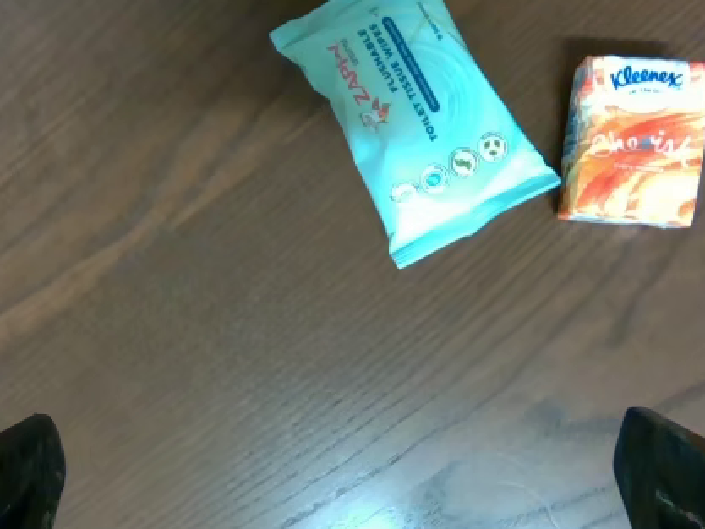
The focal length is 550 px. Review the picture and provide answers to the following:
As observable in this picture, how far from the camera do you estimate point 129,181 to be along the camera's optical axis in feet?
0.943

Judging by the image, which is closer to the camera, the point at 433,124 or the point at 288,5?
the point at 433,124

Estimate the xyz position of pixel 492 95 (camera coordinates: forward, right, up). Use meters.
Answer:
(0.255, 0.065, 0.078)

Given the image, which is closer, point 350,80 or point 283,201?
point 350,80

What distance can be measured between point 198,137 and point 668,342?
257 mm

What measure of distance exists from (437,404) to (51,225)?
8.85 inches

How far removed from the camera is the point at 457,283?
10.92 inches

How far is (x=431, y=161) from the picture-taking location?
25.3 centimetres

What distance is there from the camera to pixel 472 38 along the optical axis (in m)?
0.279

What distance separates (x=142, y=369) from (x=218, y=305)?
0.176ft

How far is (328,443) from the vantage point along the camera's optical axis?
0.279 m

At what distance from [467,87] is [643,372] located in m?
0.162

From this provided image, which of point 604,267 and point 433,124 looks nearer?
point 433,124

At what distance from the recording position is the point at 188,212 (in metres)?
0.285

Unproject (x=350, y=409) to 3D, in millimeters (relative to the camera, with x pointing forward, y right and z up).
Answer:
(279, -1, -74)

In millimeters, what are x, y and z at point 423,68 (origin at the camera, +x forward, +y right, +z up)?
(251, 32, 90)

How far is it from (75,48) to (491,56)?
0.221 metres

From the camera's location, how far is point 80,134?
289mm

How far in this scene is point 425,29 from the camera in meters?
0.253

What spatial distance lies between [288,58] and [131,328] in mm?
165

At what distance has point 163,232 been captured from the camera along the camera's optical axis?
0.938 feet
